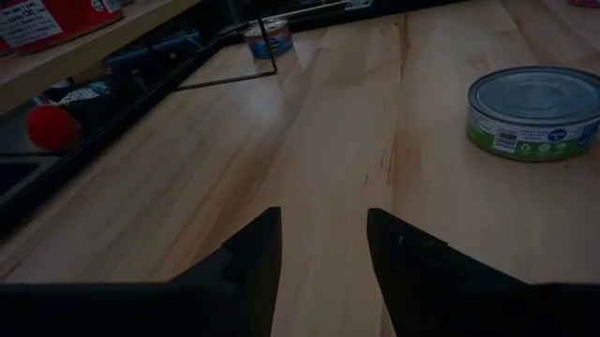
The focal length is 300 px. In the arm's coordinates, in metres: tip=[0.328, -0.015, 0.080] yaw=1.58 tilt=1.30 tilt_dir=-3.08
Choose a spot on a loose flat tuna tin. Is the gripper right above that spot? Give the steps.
Loose flat tuna tin: at (534, 112)
Where the gripper would land: (355, 334)
Offset right in the picture ≈ 0.142 m
Offset up in the picture ≈ 0.109 m
Picture right, in the arm's axes = (cos(yaw), sin(yaw)) = (cos(1.58), sin(1.58)) = (-0.009, 1.000)
Picture up, in the arm's axes = (-sin(yaw), cos(yaw)) = (-1.000, -0.009)
Move = offset right × picture right + offset up × picture up = 0.142 × (-0.009, 1.000) + 0.109 × (-1.000, -0.009) = (-0.110, 0.141) m
Goal = tip + move = (0.328, -0.015) + (-0.110, 0.141) = (0.218, 0.126) m
Distance to move = √((-0.110)² + 0.141²) = 0.179 m
Lined up (within 0.02 m)? 0.179 ≥ 0.02, so no
